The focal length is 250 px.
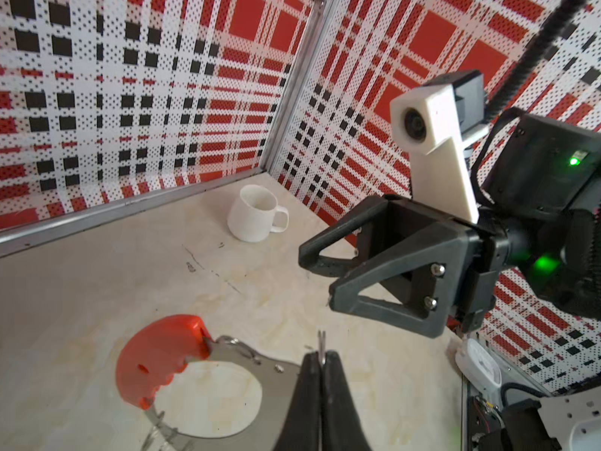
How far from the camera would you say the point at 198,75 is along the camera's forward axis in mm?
493

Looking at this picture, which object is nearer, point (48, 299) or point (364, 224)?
point (364, 224)

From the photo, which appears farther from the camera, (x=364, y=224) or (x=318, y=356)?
(x=364, y=224)

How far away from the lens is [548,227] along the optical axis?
0.581ft

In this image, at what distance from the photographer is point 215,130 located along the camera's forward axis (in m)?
0.61

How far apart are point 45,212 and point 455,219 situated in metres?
0.59

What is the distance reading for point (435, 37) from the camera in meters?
0.51

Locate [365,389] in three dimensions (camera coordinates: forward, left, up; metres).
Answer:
(0.434, -0.114, -0.266)

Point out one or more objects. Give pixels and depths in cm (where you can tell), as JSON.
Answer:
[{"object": "white mug", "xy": [254, 213], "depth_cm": 51.2}, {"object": "keyring", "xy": [227, 354]}]

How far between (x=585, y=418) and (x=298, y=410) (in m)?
0.48

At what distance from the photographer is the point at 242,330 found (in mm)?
424

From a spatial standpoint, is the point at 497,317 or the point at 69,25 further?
the point at 497,317

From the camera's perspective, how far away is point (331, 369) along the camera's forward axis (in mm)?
82

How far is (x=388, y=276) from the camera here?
13.7 cm

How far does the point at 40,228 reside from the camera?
43.2 cm

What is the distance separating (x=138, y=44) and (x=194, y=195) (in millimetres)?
279

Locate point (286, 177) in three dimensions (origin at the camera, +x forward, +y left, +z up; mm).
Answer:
(831, 40, 146)

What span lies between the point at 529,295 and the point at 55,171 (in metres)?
0.97
